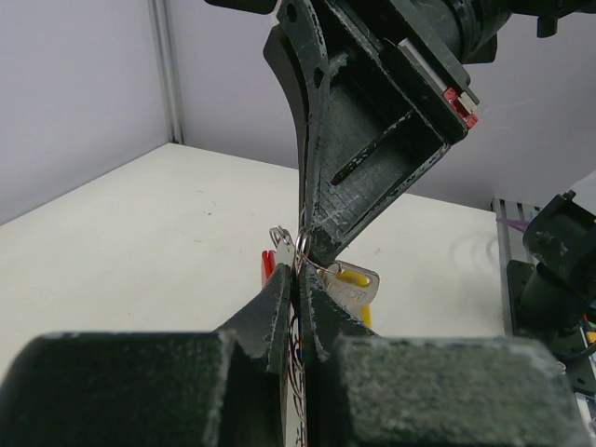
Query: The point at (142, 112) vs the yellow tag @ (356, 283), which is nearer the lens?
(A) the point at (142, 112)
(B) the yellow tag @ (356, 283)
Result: (B)
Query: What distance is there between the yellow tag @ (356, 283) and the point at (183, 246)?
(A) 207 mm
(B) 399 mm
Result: (B)
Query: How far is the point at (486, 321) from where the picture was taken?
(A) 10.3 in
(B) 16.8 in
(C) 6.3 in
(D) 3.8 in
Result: (B)
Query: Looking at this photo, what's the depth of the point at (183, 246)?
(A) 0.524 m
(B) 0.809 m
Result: (A)
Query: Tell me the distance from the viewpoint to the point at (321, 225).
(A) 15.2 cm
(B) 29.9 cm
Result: (A)
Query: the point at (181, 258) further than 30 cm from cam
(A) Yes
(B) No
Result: (A)
